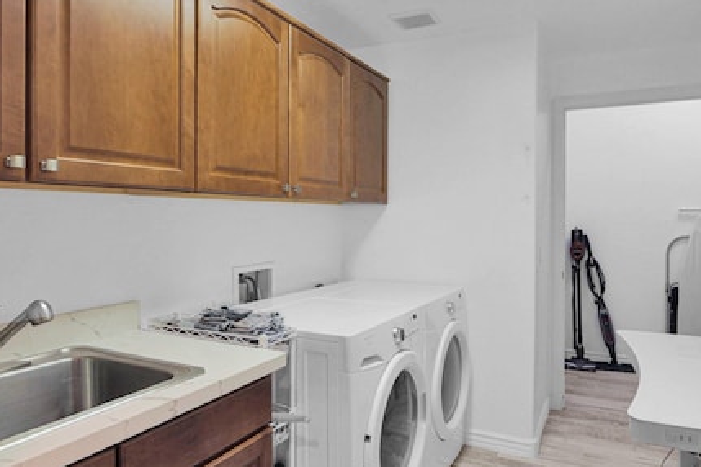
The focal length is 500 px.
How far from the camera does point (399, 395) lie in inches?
82.5

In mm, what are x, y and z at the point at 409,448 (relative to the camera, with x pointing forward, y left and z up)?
(2093, -237, -875)

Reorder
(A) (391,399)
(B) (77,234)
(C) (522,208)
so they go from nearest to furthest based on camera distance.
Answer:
(B) (77,234)
(A) (391,399)
(C) (522,208)

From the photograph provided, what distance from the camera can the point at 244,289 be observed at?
2274 mm

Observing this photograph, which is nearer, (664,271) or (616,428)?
(616,428)

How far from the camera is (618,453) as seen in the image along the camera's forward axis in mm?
2848

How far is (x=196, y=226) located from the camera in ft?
6.55

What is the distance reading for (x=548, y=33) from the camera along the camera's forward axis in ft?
9.46

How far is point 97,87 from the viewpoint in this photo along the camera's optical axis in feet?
3.97

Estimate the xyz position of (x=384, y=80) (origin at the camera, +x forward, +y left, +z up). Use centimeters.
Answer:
(295, -20, 90)

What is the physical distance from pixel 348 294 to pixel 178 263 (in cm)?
92

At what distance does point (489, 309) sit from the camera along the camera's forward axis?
287 cm

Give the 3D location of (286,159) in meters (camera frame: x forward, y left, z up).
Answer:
(1.95, 0.25, 0.29)

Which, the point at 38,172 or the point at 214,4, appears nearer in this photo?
the point at 38,172

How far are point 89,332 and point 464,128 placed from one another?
220cm

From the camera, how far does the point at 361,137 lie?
2.67m

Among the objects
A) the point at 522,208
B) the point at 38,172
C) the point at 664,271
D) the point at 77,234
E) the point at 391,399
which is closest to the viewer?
the point at 38,172

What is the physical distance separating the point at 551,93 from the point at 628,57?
1.56 ft

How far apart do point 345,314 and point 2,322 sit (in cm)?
113

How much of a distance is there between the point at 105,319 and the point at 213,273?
55 cm

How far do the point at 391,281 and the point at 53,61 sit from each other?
89.2 inches

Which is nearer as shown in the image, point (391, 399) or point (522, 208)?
point (391, 399)

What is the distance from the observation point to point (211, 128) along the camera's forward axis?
157cm
